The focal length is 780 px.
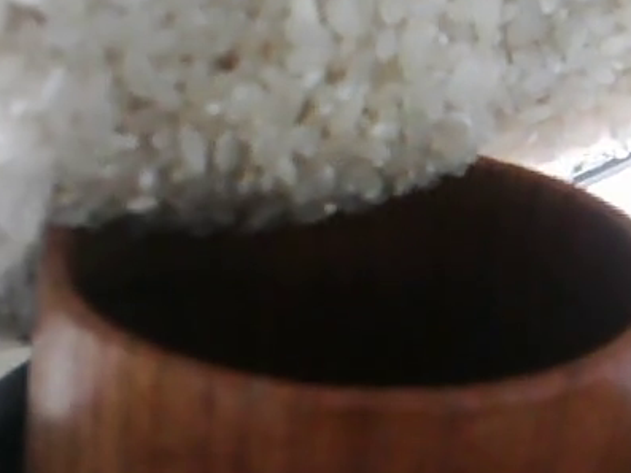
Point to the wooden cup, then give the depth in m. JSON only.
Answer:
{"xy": [356, 448], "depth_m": 0.064}

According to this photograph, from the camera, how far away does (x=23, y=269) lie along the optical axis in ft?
0.310

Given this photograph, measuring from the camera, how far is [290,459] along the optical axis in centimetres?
6.5

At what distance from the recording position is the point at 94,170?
0.087 m

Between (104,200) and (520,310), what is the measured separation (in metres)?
0.061

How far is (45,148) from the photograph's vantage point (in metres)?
0.081

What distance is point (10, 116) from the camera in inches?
3.03

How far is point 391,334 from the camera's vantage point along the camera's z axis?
0.123 meters

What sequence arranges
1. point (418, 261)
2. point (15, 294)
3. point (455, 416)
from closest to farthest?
point (455, 416) < point (15, 294) < point (418, 261)

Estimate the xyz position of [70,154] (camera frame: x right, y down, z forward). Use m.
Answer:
(-0.026, -0.009, 0.083)

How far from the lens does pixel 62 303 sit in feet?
0.256

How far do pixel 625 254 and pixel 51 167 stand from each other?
68 millimetres

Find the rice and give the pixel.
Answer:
[247, 51]

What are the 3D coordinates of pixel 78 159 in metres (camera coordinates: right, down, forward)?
(-0.025, -0.008, 0.084)

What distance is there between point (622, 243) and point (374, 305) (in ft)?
0.126

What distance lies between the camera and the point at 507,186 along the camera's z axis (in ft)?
0.370

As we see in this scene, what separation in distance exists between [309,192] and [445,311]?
0.033 meters

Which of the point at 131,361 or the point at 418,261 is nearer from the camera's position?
the point at 131,361

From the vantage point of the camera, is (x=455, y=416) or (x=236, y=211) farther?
(x=236, y=211)
